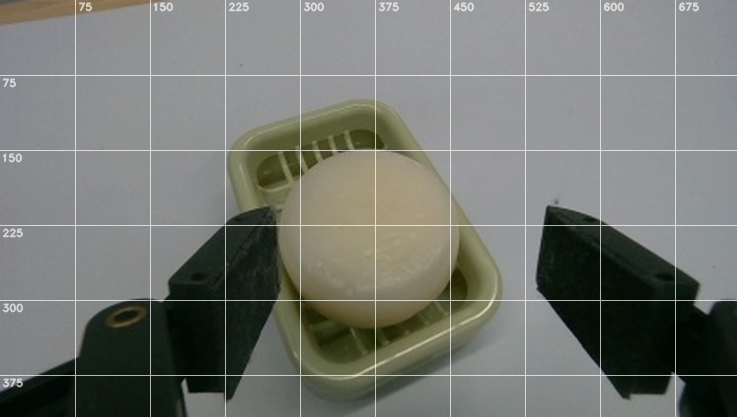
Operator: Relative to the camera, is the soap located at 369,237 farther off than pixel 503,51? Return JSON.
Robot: {"answer": false}
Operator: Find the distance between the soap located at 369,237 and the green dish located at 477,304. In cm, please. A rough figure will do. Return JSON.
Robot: {"answer_cm": 5}
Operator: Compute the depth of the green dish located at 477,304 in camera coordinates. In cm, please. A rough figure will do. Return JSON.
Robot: {"answer_cm": 14}
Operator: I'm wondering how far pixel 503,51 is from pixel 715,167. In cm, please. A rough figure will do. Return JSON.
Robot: {"answer_cm": 14}
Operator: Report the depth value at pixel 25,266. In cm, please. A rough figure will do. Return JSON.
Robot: {"answer_cm": 17}
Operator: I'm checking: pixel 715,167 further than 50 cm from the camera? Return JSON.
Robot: {"answer": false}
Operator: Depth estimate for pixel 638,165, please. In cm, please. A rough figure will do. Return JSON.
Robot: {"answer_cm": 22}
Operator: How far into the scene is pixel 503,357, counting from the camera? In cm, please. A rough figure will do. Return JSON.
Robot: {"answer_cm": 16}
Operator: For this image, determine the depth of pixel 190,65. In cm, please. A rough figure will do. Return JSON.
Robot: {"answer_cm": 24}
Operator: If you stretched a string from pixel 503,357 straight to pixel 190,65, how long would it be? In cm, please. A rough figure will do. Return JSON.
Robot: {"answer_cm": 25}
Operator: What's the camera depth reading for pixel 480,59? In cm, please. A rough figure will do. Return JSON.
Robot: {"answer_cm": 26}
